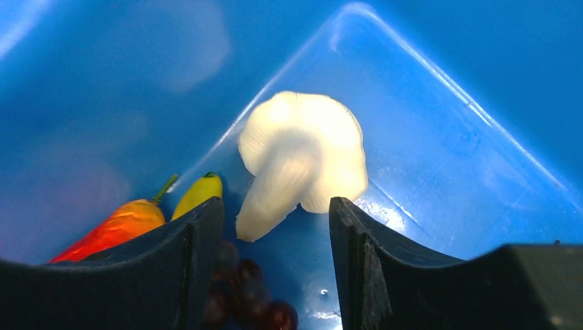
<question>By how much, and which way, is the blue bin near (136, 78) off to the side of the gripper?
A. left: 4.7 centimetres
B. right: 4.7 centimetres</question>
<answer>A. left: 4.7 centimetres</answer>
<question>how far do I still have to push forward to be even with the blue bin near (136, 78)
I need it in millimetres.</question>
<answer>10 millimetres</answer>
